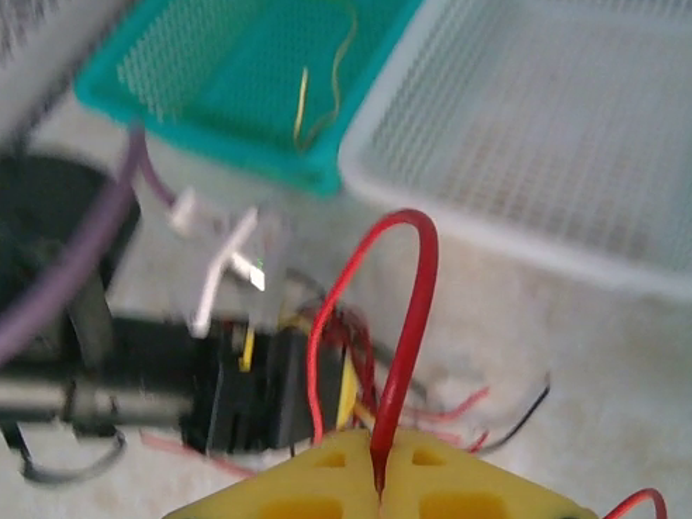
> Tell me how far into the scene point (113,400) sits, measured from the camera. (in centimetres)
~24.9 cm
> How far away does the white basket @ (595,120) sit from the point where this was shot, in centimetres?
~46.7 cm
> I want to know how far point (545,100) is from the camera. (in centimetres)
~48.9 cm
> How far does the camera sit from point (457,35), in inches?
~18.6 in
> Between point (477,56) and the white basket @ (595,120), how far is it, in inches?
~4.8 in
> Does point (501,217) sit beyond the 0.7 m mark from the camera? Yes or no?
no
